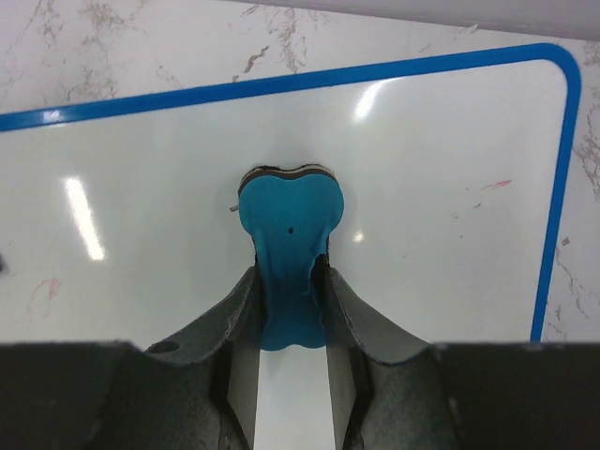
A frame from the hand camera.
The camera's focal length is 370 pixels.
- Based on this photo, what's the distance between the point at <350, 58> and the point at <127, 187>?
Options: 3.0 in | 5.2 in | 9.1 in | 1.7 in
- 9.1 in
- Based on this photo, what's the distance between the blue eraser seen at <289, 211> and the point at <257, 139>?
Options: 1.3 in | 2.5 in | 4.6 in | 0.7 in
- 1.3 in
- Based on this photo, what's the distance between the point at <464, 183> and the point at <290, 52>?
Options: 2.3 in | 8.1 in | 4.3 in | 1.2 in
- 8.1 in
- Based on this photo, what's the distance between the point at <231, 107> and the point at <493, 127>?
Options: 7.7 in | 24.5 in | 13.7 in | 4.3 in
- 4.3 in
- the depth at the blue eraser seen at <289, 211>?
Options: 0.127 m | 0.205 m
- 0.127 m
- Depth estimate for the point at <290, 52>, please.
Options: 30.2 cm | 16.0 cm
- 30.2 cm
